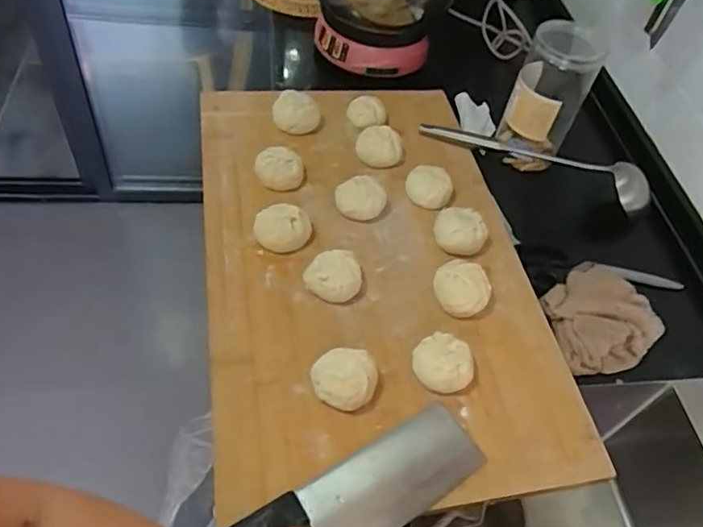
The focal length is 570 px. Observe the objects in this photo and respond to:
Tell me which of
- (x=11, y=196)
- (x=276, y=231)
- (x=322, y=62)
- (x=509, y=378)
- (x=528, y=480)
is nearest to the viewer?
(x=528, y=480)

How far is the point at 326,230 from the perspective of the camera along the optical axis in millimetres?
758

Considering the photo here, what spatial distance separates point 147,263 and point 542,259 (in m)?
1.284

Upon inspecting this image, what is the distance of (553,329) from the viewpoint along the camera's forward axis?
68.7 centimetres

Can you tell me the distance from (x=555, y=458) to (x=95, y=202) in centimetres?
149.7

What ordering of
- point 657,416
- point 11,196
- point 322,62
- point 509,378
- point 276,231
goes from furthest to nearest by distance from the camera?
1. point 11,196
2. point 322,62
3. point 657,416
4. point 276,231
5. point 509,378

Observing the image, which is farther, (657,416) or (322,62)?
(322,62)

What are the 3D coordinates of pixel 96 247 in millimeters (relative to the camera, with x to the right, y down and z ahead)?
(-753, -47, 1703)

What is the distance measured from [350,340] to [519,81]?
475 mm

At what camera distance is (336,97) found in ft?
2.970

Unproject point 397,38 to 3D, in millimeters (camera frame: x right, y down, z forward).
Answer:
(76, -374, 944)

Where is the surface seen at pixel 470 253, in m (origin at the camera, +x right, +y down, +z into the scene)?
(0.150, -0.013, 0.715)

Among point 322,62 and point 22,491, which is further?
point 322,62

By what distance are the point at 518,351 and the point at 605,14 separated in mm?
694

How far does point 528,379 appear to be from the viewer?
24.74 inches

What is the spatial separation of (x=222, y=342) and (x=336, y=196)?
24.7 centimetres

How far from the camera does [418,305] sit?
0.680m

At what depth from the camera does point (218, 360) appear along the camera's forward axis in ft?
1.987

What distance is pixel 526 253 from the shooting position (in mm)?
774

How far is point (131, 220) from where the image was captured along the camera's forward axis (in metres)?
1.662

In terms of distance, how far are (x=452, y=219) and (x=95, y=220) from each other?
1.290 meters

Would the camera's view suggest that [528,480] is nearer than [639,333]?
Yes

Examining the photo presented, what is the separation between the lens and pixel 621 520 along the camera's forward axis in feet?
2.387
